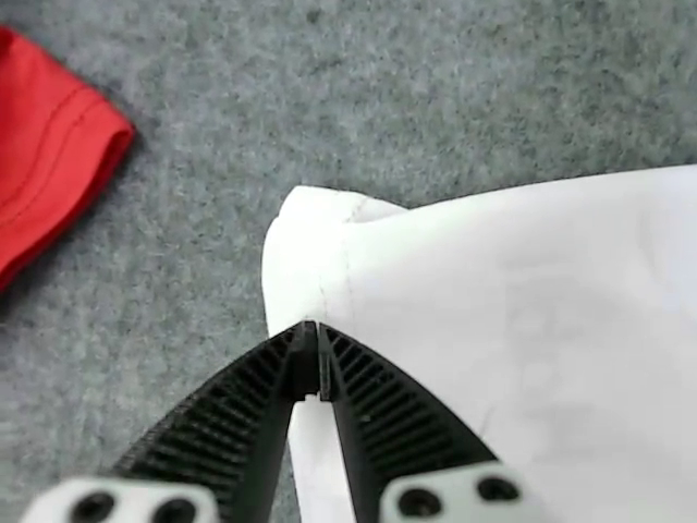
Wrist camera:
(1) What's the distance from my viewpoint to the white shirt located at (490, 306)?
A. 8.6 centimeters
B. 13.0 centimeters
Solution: B
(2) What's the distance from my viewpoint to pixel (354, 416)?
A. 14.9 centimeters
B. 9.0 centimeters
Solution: B
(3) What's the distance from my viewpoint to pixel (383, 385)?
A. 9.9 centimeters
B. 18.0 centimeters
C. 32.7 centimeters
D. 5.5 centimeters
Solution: A
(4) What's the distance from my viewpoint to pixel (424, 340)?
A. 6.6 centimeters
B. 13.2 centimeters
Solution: B
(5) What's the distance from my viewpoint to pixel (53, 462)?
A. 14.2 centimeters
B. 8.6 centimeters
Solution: A
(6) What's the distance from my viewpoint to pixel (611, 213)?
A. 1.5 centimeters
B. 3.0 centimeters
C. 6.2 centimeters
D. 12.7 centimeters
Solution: D
